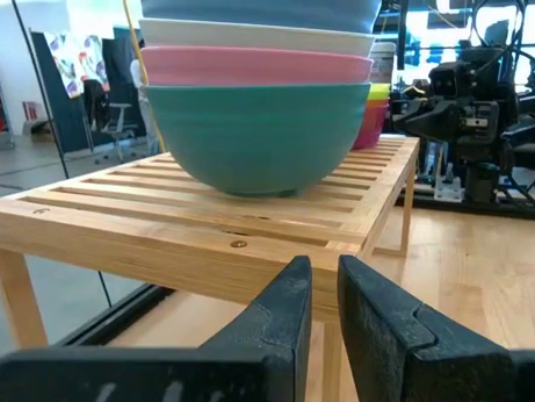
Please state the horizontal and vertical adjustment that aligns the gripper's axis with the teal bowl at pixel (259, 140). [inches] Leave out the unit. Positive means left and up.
[1.1, 0.9]
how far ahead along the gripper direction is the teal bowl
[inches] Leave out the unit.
4.0
